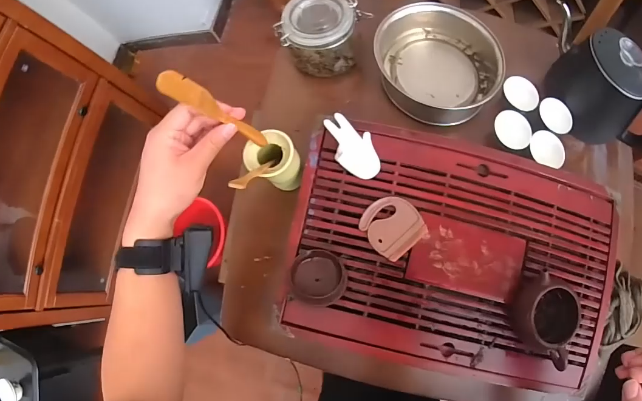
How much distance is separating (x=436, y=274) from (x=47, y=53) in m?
1.006

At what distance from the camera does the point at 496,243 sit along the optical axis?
408 millimetres

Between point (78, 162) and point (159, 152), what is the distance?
0.778 meters

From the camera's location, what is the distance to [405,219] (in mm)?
424

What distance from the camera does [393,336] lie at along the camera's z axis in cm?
40.4

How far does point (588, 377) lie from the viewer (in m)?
0.354

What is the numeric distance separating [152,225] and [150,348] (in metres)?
0.122

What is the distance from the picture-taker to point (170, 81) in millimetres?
286

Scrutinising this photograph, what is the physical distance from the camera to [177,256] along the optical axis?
36.1 centimetres

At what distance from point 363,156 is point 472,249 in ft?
0.544

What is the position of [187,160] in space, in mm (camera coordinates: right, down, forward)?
(-127, -42, 345)

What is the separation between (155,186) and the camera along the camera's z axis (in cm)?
33.2

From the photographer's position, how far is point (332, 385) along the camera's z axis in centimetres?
58.4

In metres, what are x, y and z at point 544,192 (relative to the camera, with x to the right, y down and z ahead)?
(0.281, -0.022, 0.411)

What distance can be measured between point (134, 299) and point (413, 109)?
0.426 m

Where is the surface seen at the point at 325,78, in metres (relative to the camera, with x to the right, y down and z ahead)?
(0.010, -0.187, 0.549)

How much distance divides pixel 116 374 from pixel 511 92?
1.935ft

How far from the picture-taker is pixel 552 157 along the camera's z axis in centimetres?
42.5
